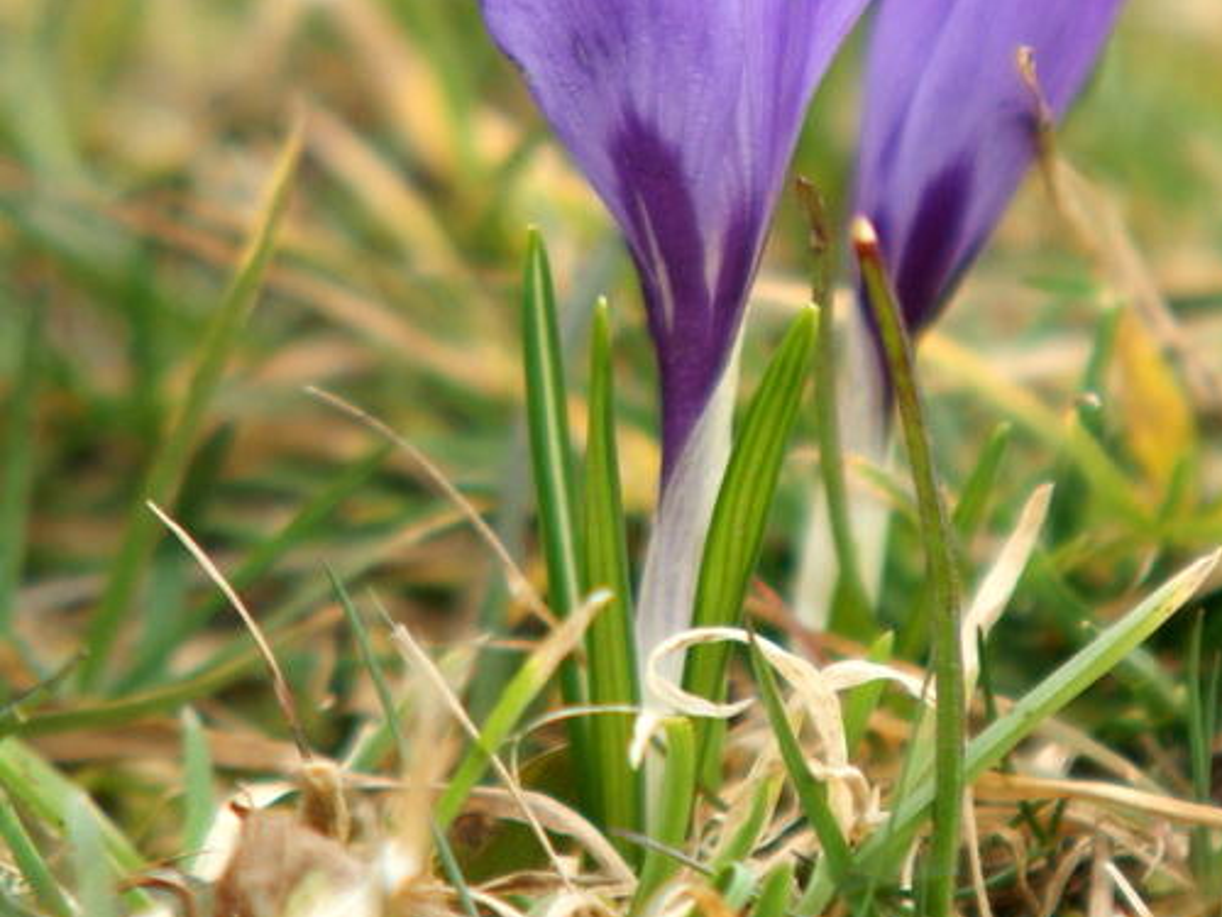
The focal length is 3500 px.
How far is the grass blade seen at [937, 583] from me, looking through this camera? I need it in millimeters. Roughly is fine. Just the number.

323

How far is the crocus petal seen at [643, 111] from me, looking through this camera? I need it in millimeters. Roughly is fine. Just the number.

321

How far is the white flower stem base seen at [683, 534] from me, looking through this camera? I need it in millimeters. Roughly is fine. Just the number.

341

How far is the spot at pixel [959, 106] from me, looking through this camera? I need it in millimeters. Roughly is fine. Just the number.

355

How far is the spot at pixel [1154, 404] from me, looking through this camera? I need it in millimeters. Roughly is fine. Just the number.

410

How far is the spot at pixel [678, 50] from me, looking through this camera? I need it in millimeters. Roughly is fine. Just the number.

317

